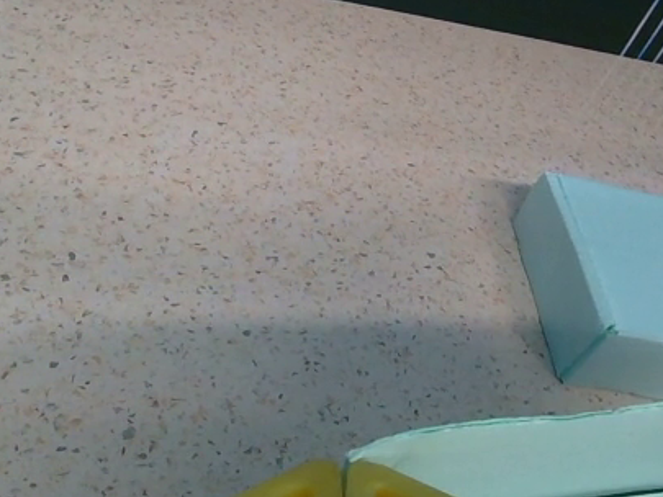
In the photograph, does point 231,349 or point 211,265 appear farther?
point 211,265

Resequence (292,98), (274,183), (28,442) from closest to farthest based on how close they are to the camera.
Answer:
(28,442), (274,183), (292,98)

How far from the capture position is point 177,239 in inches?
11.33

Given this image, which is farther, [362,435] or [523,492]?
[362,435]

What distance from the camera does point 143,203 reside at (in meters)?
0.297

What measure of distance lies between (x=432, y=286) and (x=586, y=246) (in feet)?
0.245

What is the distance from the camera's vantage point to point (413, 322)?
0.960 ft

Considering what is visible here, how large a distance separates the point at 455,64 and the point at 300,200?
0.685ft

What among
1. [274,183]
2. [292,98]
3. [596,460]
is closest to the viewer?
[596,460]

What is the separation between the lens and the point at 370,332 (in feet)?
0.925

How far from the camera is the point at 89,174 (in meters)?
0.300

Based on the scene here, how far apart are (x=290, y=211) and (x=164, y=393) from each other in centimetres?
11.8

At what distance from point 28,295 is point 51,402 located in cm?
4.9

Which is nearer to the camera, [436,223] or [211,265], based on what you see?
[211,265]

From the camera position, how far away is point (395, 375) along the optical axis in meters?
0.270

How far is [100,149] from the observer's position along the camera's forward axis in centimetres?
31.3

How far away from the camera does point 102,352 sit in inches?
9.49

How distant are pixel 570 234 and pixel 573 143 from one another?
0.535ft

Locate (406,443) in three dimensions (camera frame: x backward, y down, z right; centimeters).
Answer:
(-11.8, 3.7, 1.4)

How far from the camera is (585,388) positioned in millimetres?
294

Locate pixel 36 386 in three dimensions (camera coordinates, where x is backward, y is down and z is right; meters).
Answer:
(-0.225, 0.049, -0.105)

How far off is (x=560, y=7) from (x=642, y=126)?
0.121m

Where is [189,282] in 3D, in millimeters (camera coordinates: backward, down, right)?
(-274, 15, -61)
